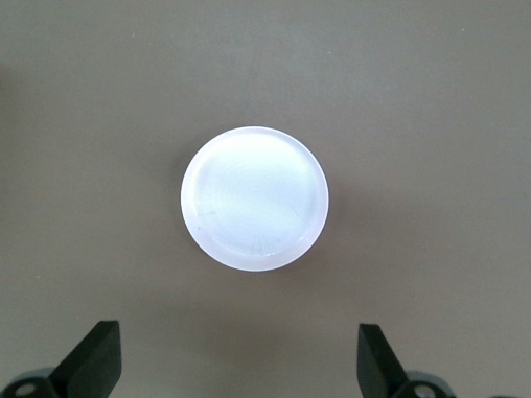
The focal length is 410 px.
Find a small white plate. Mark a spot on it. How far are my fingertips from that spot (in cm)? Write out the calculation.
Where the fingertips would meet: at (242, 333), depth: about 16.4 cm
Small white plate: at (253, 190), depth: about 51.9 cm
Forward = object depth - fingertip depth = 51.9 - 16.4 = 35.5 cm
Right of the fingertips: about -0.9 cm
Down from the fingertips: about -5.4 cm
Total distance = sqrt(forward^2 + right^2 + down^2) = sqrt(35.5^2 + (-0.9)^2 + (-5.4)^2) = 35.9 cm
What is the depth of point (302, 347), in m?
0.558
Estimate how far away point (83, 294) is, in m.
0.558
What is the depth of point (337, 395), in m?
0.569
